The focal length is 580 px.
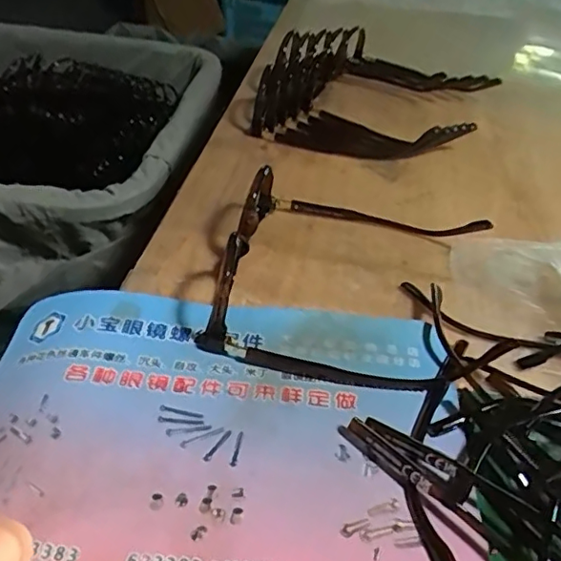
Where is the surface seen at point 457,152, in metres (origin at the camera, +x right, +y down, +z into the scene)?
(0.142, -0.103, 0.462)

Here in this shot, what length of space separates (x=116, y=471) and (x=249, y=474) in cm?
5.7

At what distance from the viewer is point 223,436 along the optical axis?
26.4 cm

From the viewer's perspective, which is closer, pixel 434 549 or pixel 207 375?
pixel 434 549

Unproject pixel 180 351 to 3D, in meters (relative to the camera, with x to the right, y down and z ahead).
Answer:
(-0.052, 0.037, 0.300)

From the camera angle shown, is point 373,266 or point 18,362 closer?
point 18,362

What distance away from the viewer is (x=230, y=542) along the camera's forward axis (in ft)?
0.75

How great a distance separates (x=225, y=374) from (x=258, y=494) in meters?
0.07

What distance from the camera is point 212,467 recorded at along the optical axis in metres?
0.25

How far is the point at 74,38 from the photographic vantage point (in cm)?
89.9

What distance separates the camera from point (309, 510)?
9.45 inches

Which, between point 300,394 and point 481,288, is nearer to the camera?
point 300,394

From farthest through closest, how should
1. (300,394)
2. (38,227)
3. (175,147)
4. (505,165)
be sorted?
(175,147) → (38,227) → (505,165) → (300,394)

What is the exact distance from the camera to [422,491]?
0.808 feet

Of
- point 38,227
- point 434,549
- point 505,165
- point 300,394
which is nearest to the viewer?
point 434,549

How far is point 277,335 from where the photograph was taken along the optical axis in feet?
1.03

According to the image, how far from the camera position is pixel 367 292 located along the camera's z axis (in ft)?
1.14

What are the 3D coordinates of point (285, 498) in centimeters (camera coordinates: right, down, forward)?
(0.2, 9.2, 24.4)

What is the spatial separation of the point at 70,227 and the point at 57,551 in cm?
43.1

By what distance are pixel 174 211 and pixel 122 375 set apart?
14.1 centimetres

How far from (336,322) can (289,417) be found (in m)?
0.07

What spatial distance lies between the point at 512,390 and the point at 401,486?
3.21 inches

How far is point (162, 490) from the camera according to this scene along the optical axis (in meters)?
0.24
